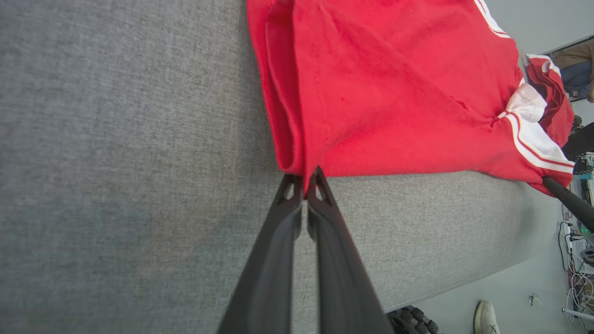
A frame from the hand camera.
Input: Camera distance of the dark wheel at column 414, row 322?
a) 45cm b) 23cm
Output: a
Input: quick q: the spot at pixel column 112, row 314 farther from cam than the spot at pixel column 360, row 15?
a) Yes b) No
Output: b
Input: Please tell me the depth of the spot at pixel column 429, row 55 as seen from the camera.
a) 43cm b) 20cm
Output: b
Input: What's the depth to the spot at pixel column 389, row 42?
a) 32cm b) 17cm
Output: b
